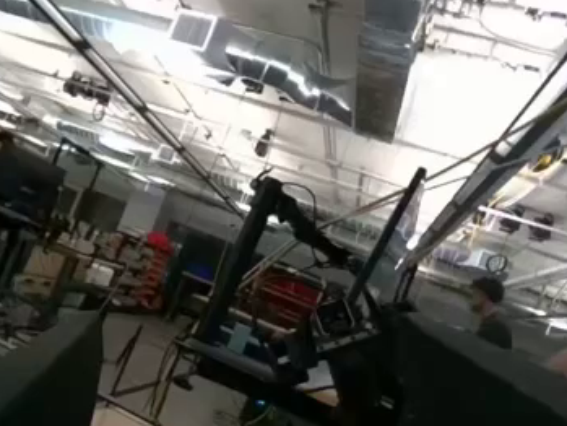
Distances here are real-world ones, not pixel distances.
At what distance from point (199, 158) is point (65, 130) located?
49.16 inches

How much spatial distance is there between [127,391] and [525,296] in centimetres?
353.6

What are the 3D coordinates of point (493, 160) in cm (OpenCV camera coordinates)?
(109.4, -27.5, 300.5)

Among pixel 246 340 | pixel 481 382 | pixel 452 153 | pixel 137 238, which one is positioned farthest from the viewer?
pixel 137 238

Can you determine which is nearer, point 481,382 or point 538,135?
point 481,382

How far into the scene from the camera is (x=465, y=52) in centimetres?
309.7

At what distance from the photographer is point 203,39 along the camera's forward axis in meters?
3.41

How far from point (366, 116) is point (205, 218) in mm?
1880

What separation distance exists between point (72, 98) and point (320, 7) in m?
2.61

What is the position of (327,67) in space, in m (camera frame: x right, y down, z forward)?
(0.272, -0.958, 3.621)

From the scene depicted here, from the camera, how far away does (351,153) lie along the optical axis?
15.307 feet

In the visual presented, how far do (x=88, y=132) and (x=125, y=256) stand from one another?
124.2 centimetres

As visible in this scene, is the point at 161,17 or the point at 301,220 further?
the point at 161,17

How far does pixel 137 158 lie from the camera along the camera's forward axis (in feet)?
15.54

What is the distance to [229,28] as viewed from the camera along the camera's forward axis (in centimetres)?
342.6

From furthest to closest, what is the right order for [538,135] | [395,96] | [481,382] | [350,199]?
[350,199] → [395,96] → [538,135] → [481,382]

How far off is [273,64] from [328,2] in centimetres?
52.6

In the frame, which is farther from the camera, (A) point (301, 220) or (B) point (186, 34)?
(B) point (186, 34)

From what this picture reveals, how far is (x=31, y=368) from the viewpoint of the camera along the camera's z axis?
0.07 m

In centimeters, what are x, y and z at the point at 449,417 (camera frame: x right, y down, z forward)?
(2.7, 3.4, 9.1)

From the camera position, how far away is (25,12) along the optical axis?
3598 mm

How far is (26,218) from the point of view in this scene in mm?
3327

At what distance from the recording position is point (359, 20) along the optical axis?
3187 millimetres
